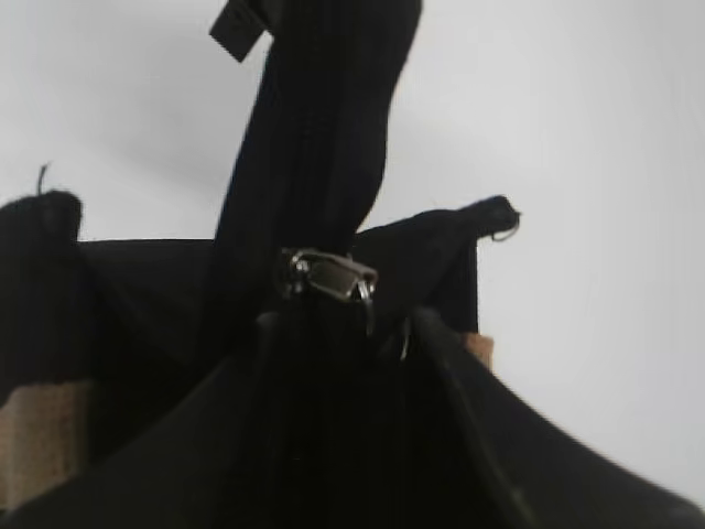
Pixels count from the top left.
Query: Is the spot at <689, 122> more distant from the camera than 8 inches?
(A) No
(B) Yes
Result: B
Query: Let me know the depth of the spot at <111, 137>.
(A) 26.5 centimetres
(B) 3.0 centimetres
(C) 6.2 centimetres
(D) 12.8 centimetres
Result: A
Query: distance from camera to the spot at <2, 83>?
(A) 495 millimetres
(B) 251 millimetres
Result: B
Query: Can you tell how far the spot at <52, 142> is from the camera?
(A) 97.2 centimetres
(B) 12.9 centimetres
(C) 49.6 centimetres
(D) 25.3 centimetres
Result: D
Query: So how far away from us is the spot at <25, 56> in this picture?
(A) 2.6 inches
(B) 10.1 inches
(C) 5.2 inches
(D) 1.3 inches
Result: B
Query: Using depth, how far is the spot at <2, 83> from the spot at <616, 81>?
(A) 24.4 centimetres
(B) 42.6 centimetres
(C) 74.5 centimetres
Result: B
